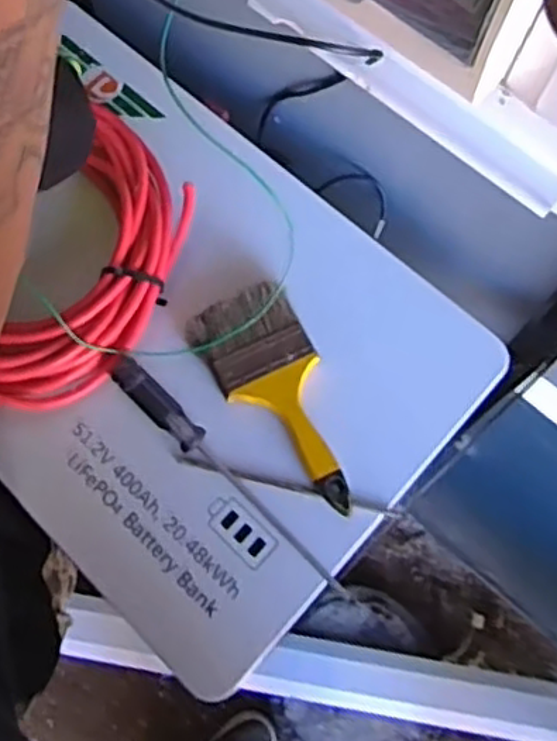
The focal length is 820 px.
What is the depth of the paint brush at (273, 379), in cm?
73.8
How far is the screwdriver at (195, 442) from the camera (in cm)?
71.7
